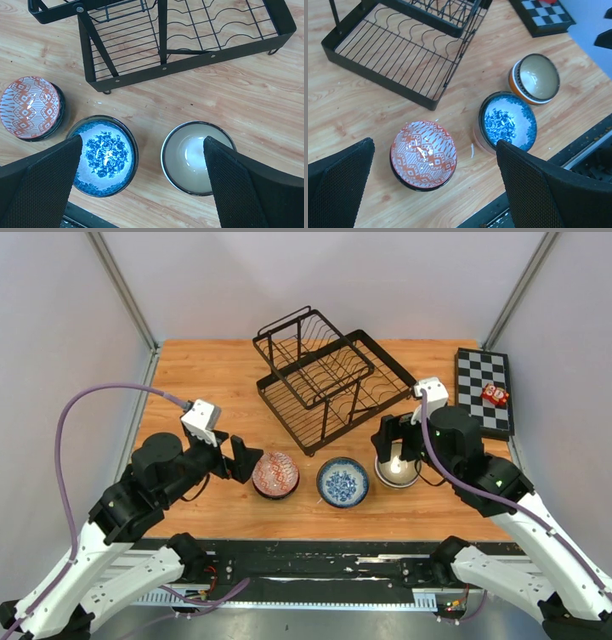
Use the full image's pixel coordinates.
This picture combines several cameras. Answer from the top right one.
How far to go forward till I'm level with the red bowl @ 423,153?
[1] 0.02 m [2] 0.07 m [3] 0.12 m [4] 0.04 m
3
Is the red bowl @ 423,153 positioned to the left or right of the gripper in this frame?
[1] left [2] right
1
